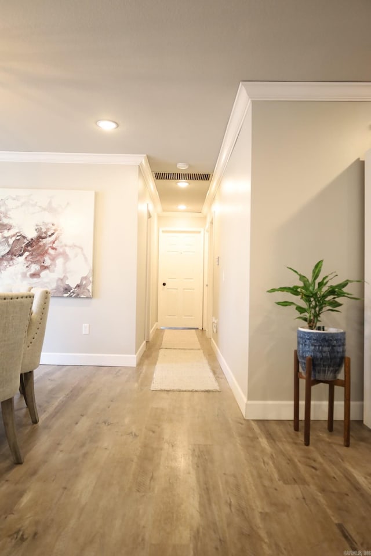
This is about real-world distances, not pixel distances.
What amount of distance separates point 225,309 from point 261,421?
4.87ft

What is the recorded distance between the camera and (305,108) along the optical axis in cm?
242

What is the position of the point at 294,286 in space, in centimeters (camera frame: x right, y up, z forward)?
(69, -5, 215)

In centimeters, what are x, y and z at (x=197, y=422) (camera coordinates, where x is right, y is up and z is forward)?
(8, -100, 232)

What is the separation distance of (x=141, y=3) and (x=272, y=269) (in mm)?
1708

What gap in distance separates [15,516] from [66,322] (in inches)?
101

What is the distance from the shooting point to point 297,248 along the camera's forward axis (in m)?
2.39

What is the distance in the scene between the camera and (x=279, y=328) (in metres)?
2.39

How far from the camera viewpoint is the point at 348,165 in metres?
2.40

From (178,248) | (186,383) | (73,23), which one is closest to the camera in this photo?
(73,23)

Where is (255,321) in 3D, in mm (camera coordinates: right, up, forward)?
(496, -311, 2398)

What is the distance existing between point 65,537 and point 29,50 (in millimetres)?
2545

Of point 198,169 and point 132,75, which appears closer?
point 132,75

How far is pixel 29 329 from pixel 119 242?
1.76 meters

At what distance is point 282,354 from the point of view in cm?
239

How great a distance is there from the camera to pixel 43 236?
375cm

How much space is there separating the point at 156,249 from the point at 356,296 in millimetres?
4538

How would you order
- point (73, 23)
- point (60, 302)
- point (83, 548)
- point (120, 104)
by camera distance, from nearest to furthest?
point (83, 548), point (73, 23), point (120, 104), point (60, 302)

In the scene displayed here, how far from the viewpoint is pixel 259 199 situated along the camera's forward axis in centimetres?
240

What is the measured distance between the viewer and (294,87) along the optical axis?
2367 millimetres

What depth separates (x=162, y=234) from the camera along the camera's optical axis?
695 cm

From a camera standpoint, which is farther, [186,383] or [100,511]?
[186,383]

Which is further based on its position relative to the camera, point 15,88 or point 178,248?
point 178,248
